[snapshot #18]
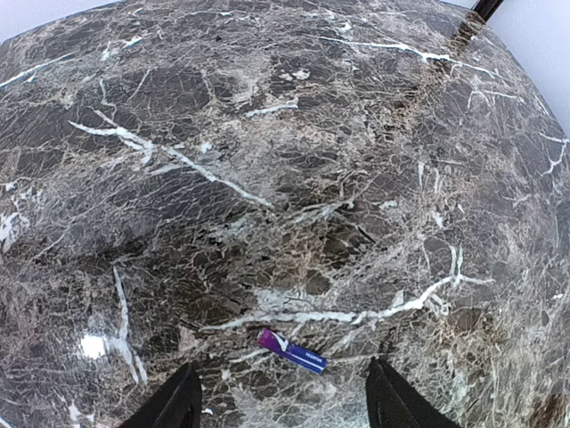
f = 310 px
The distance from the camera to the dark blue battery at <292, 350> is 6.5 inches.
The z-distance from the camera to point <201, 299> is 6.7 inches.
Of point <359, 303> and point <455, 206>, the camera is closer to point <359, 303>.
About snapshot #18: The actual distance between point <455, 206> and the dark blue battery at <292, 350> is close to 6.9 inches.
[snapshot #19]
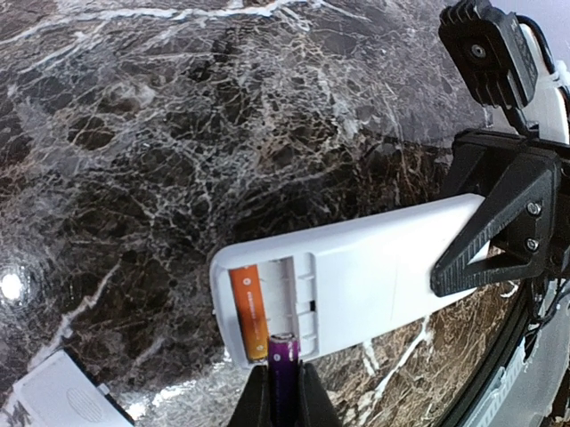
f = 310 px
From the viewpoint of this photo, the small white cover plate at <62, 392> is 3.5 inches away.
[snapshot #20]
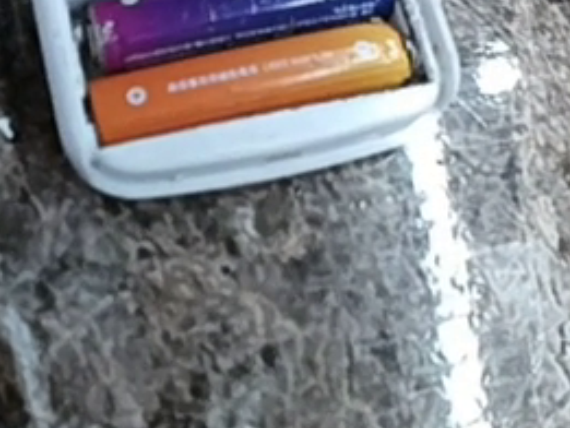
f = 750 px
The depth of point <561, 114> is 4.7 inches.
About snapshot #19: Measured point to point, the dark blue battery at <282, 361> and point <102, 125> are 4.4 inches apart.
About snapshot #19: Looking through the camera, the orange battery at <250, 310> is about 4.0 inches away.
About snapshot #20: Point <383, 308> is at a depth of 4.2 inches.
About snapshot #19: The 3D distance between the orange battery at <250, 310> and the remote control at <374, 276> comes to 1.9 inches.
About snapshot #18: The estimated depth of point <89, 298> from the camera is 6.2 inches.
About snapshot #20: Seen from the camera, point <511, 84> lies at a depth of 4.6 inches.
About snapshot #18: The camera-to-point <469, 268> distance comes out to 8.3 inches.
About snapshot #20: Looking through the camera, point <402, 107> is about 3.9 inches away.
